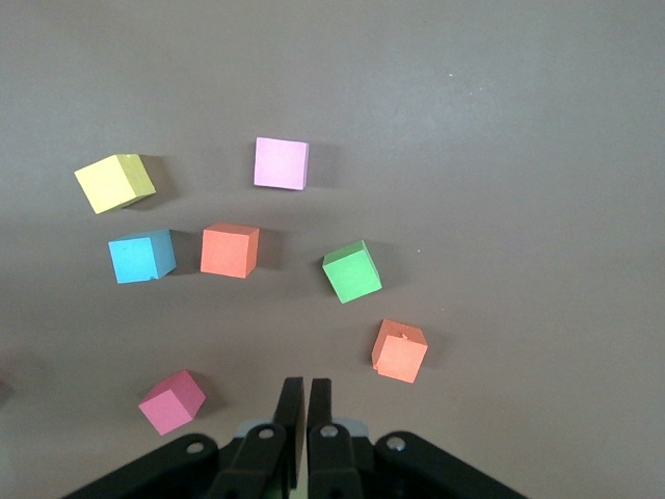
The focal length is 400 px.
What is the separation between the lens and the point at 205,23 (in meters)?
0.522

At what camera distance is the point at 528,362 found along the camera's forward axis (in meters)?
0.622

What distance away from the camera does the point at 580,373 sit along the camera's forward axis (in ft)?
2.046

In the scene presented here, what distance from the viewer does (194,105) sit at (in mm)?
547

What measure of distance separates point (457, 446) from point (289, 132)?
56.6cm

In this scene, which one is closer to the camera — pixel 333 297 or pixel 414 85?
pixel 414 85

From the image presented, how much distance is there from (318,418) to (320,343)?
49.9cm

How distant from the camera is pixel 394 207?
22.49 inches

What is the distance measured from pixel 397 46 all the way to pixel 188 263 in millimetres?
423

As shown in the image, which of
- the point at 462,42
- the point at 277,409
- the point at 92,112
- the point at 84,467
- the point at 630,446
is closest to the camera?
the point at 277,409

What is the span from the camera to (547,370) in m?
0.624

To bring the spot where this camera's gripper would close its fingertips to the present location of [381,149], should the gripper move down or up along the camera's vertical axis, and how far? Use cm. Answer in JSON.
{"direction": "up", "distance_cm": 20.0}

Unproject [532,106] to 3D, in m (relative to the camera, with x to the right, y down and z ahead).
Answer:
(0.264, -0.193, 0.533)

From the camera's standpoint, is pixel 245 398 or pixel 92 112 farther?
pixel 245 398

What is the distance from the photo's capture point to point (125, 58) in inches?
21.09

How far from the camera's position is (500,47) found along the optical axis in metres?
0.517

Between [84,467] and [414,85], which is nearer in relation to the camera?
[414,85]

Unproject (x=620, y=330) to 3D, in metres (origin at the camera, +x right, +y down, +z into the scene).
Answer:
(0.434, 0.120, 0.604)

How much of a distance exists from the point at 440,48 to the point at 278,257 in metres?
0.358

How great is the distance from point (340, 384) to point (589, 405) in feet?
1.314

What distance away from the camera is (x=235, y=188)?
1.881 ft

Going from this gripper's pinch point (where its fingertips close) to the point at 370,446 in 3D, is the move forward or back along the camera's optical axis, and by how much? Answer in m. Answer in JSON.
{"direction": "back", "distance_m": 0.047}

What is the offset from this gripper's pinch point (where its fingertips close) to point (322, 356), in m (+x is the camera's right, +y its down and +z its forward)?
(-0.009, 0.105, 0.467)

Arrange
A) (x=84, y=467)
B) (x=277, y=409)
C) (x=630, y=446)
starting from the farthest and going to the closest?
1. (x=84, y=467)
2. (x=630, y=446)
3. (x=277, y=409)

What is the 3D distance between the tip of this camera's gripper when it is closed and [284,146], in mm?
387

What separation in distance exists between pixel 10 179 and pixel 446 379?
71.9 cm

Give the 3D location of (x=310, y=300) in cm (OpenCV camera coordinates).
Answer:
(-3.8, 7.5, 61.0)
